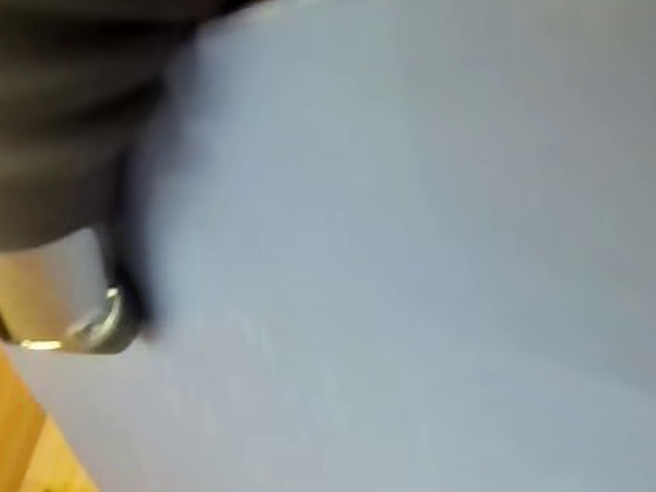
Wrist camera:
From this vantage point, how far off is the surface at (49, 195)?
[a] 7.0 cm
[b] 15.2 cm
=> a
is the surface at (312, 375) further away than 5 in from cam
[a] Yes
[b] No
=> b
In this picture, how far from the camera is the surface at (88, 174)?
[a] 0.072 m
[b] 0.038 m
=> a
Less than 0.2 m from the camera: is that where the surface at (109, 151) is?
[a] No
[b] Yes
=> b
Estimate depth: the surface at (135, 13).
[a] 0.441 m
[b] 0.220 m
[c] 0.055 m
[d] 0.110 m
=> c
